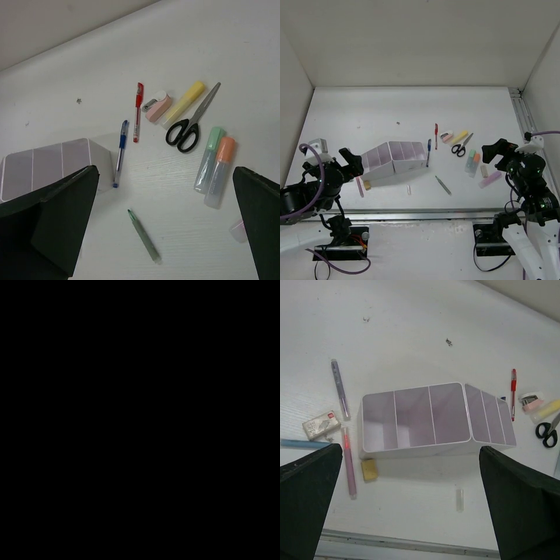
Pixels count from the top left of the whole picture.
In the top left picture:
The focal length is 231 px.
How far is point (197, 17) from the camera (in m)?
0.54
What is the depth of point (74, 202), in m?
0.11
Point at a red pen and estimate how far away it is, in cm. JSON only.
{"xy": [137, 111], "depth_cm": 51.0}
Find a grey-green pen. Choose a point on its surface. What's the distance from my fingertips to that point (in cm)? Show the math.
Where the fingertips would meet: pixel (164, 171), depth ≈ 14.9 cm
Grey-green pen: pixel (144, 235), depth ≈ 39.6 cm
Ahead = object depth - fingertip depth = 39.6 - 14.9 = 24.7 cm
Right of the fingertips ≈ -3.5 cm
Down from the fingertips ≈ 14.6 cm
Straight-line distance = sqrt(ahead^2 + right^2 + down^2) = sqrt(24.7^2 + (-3.5)^2 + 14.6^2) = 28.9 cm
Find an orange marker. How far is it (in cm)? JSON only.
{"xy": [220, 172], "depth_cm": 37.7}
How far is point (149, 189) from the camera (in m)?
0.43
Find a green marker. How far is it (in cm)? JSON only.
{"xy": [208, 159], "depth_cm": 39.1}
